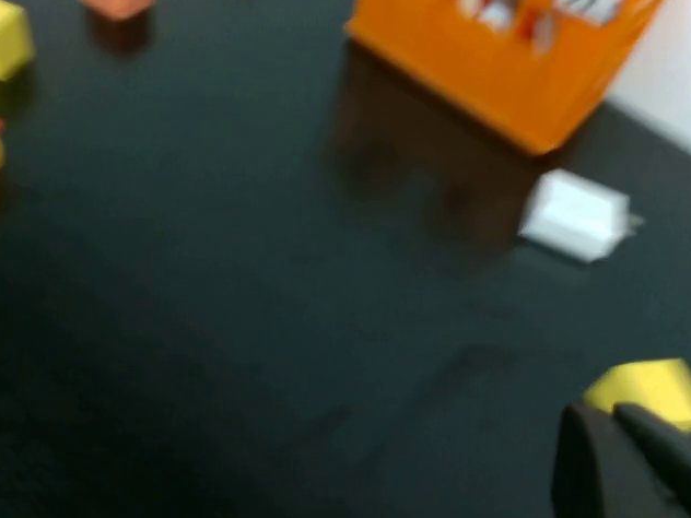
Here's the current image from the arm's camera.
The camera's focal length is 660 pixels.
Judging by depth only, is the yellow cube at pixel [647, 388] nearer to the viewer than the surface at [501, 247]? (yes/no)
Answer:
Yes.
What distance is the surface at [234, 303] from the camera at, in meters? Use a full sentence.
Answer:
Relative to the camera, the surface at [234, 303] sits at a depth of 0.369m.
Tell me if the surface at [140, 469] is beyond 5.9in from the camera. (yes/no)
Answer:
Yes.
